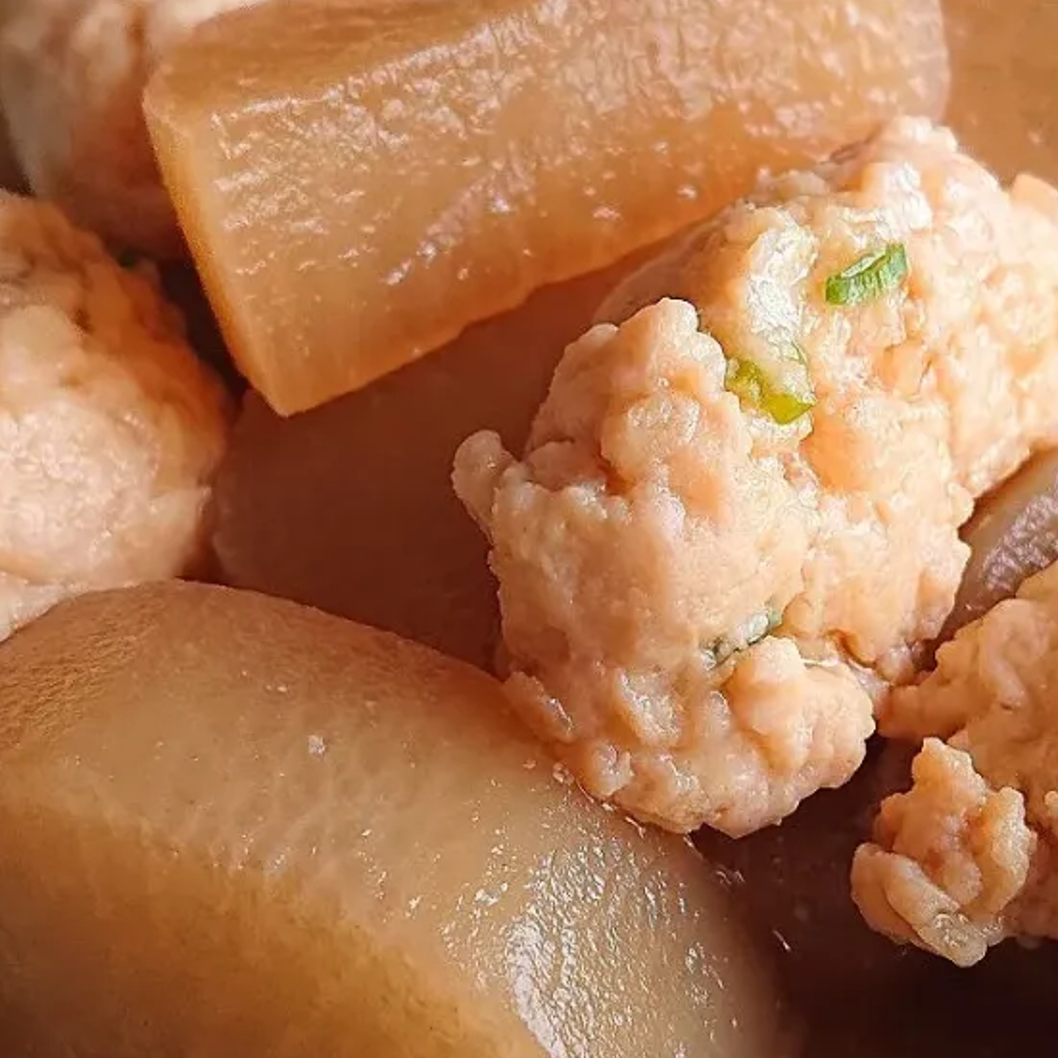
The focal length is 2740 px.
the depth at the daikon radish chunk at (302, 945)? around 14.1 cm
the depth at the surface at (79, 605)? around 15.5 cm
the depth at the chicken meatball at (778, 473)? around 14.5 cm
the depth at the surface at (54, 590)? around 15.7 cm
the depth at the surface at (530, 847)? around 14.5 cm
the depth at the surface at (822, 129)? around 16.7 cm
